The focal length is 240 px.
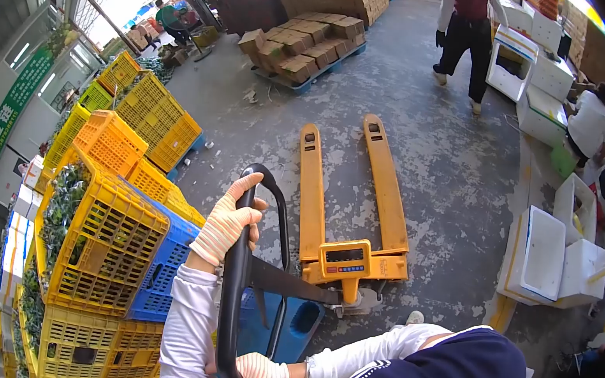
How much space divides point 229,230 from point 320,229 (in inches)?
48.81

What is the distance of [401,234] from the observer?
136.2cm

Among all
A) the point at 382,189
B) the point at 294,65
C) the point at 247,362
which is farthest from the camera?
the point at 294,65

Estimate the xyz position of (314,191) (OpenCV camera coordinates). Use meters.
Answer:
(0.080, 0.015, 1.637)

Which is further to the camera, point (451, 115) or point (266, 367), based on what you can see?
point (451, 115)

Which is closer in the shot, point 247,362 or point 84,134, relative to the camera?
point 247,362

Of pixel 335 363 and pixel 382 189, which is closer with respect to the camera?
pixel 335 363

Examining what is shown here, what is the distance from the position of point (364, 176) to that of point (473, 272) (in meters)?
1.028

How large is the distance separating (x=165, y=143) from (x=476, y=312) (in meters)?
2.899

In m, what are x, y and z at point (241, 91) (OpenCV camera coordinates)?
(-0.737, -1.213, 2.730)

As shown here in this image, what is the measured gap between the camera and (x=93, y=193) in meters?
0.404

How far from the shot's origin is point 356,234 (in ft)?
4.992

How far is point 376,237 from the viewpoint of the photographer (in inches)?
58.38

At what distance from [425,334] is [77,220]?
2.440 ft

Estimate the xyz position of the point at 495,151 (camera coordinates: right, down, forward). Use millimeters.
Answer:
(1628, -344, 1501)

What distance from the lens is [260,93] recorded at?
257.4 cm

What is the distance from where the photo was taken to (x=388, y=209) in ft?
4.718

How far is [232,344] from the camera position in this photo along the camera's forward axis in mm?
271

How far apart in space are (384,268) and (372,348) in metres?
0.873

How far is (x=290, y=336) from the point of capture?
1.180 metres

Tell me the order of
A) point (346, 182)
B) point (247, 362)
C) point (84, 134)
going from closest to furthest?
1. point (247, 362)
2. point (84, 134)
3. point (346, 182)

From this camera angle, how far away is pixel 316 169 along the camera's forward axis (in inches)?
67.69

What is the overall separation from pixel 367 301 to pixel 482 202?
1.112 meters
